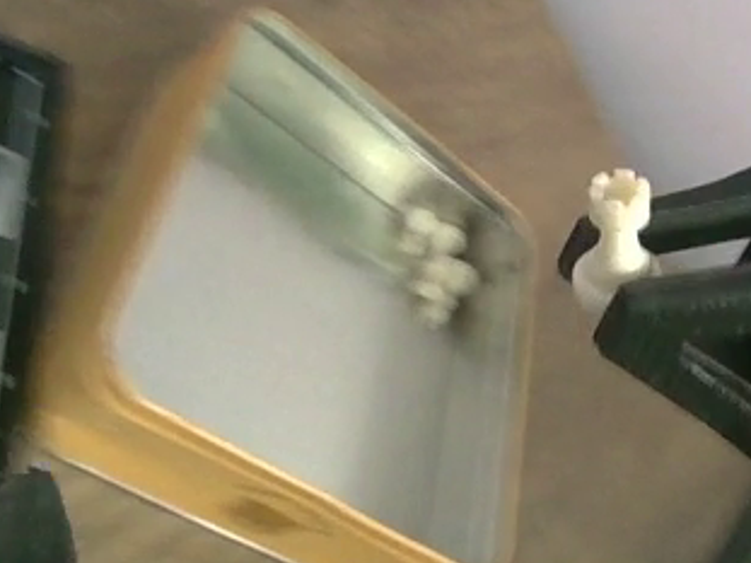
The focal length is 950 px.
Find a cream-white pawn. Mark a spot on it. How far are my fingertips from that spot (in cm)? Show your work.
Where the fingertips would meet: at (472, 524), depth: about 9.5 cm
Cream-white pawn: at (619, 196), depth: about 19.2 cm
Forward = object depth - fingertip depth = 19.2 - 9.5 = 9.7 cm
Right of the fingertips: about 3.0 cm
Down from the fingertips: about -3.1 cm
Distance = sqrt(forward^2 + right^2 + down^2) = sqrt(9.7^2 + 3.0^2 + (-3.1)^2) = 10.6 cm
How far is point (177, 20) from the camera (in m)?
0.43
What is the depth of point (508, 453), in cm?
40.3
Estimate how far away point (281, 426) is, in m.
0.38
